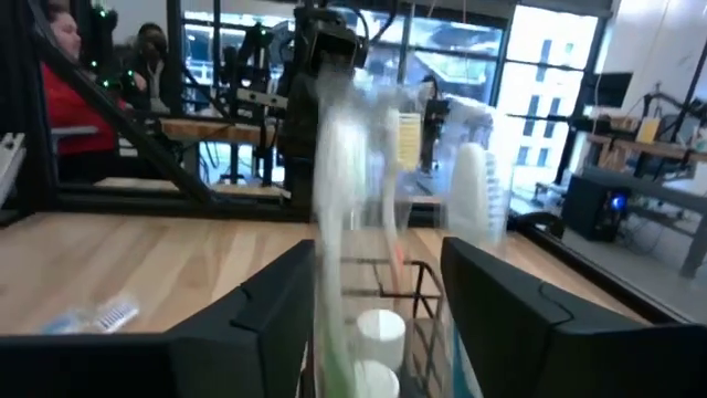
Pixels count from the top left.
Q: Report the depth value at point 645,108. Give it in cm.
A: 310 cm.
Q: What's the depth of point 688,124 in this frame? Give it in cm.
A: 292 cm.
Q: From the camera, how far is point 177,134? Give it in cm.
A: 144 cm.
